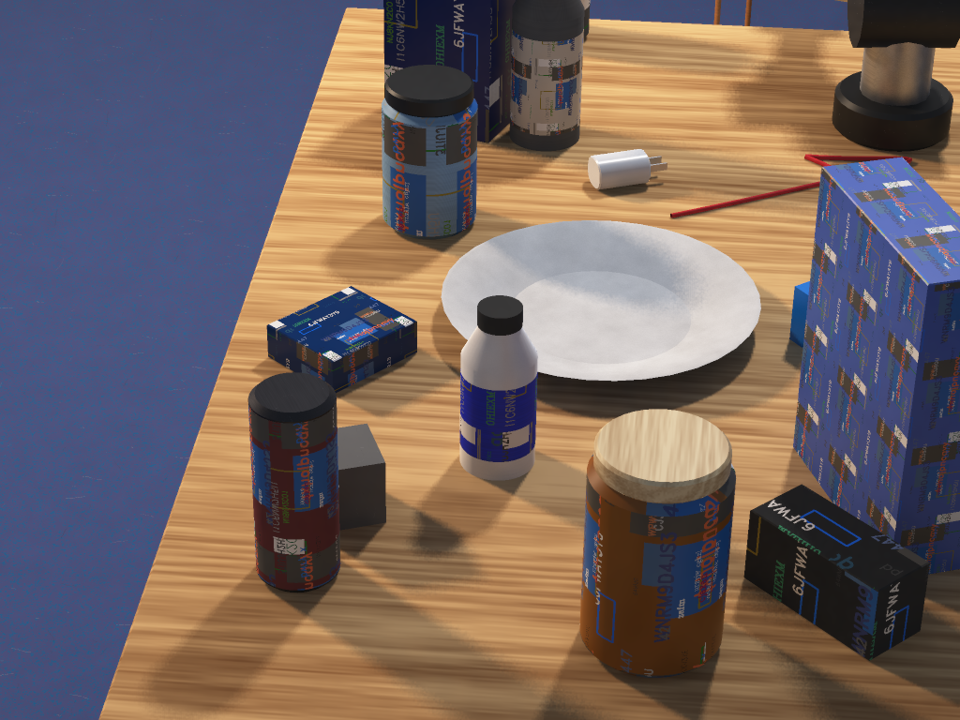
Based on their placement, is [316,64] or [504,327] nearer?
[504,327]

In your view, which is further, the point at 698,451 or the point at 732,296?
the point at 732,296

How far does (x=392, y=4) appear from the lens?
193.4 cm

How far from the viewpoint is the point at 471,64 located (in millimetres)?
1929

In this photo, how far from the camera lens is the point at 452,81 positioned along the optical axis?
1.78 m

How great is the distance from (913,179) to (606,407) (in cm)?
29.0

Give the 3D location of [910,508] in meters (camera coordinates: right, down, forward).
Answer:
(0.267, 0.092, 1.411)

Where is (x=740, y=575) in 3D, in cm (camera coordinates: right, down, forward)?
(16.5, 13.6, 144.2)

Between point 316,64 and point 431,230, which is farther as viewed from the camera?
point 316,64

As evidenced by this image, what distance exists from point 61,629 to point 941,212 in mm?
1471

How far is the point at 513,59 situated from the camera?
75.84 inches

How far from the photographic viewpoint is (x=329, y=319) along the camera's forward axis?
1.65 meters

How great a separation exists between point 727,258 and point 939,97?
33.6 centimetres

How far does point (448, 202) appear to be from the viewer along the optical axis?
1.79m

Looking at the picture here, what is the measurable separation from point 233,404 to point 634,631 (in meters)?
0.40

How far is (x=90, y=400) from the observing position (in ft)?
9.86

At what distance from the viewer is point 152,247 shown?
3.36m

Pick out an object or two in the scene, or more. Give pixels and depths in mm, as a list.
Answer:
- box (885,356): 1396 mm
